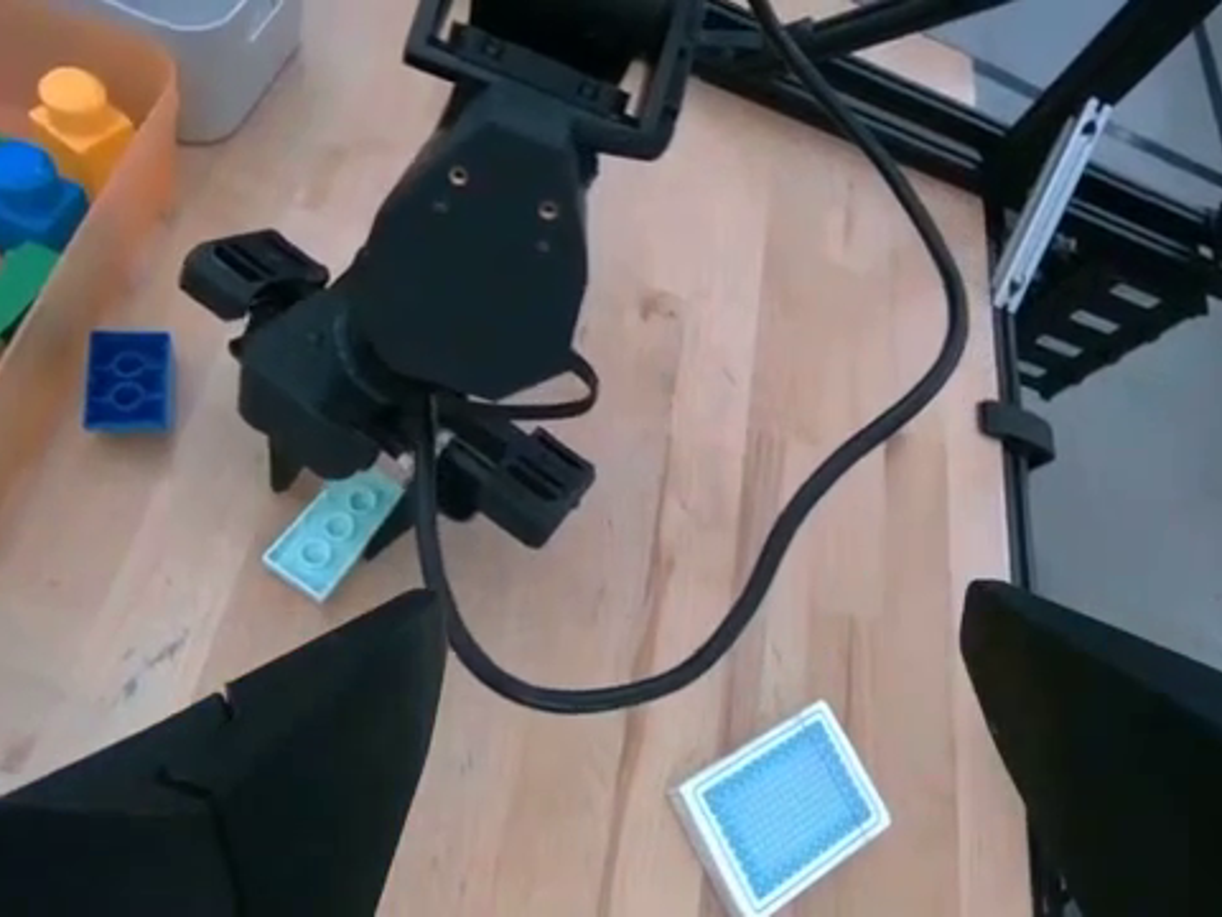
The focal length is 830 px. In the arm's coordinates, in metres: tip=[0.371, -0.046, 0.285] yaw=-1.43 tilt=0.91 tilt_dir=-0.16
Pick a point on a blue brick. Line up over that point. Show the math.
Blue brick: pixel (128, 383)
Where the gripper would land: (415, 823)
Gap right in the image ≈ -0.147 m
Gap up in the image ≈ 0.170 m
Image right, in the arm's axes = (cos(yaw), sin(yaw)) = (cos(-1.43), sin(-1.43)) = (0.140, -0.990)
Image up, in the arm's axes = (-sin(yaw), cos(yaw)) = (0.990, 0.140)
Move = gap right × image right + gap up × image up = -0.147 × (0.140, -0.990) + 0.170 × (0.990, 0.140) = (0.148, 0.169) m
New position = tip + move = (0.371, -0.046) + (0.148, 0.169) = (0.519, 0.123) m
Distance to move = √(0.148² + 0.169²) = 0.225 m
Already lined up (within 0.02 m)? 0.225 ≥ 0.02, so no
